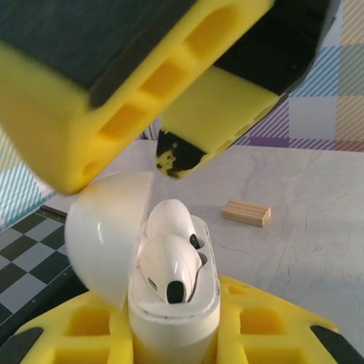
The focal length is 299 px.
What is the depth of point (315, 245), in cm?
34.4
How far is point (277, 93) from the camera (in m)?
0.128
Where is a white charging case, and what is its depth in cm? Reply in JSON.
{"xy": [171, 322], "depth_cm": 5.5}
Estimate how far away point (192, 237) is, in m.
0.080
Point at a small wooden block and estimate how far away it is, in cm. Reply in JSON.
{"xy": [246, 213], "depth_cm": 39.7}
